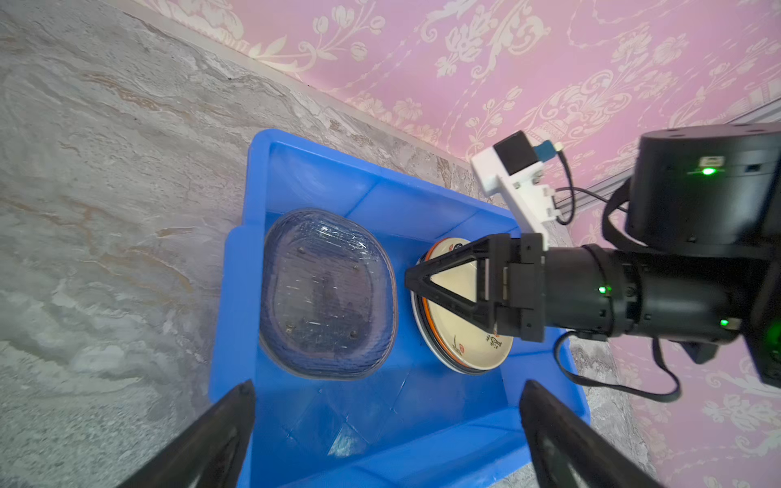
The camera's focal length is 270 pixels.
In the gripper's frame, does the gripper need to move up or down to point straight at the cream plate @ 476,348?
down

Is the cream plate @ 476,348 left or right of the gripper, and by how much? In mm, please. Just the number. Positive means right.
105

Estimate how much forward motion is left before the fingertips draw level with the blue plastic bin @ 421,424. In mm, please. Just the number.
112

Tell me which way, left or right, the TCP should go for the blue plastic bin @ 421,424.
right

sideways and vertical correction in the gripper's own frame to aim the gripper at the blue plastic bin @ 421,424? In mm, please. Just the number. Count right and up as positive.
36, -203

